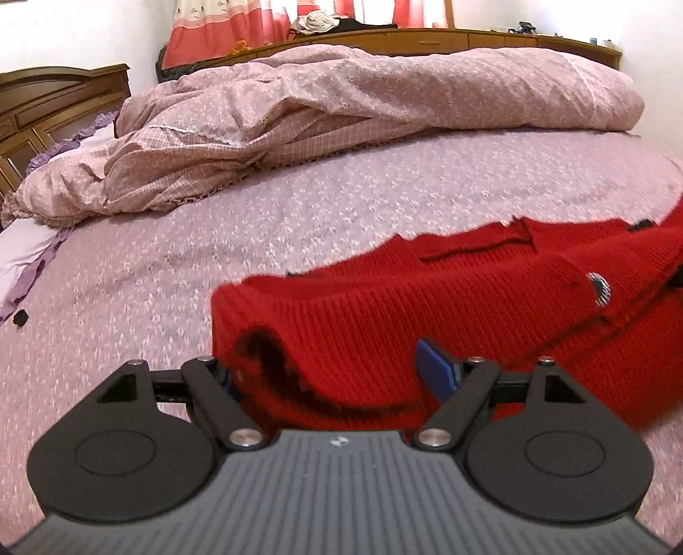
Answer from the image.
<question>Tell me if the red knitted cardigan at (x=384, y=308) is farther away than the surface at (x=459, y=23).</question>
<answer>no</answer>
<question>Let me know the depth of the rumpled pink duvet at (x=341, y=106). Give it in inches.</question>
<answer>about 19.2 in</answer>
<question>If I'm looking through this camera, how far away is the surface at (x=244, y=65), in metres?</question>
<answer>about 0.875 m</answer>
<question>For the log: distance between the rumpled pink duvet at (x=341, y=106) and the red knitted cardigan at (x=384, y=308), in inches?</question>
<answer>about 17.7 in</answer>
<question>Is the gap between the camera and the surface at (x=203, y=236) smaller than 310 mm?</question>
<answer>no</answer>
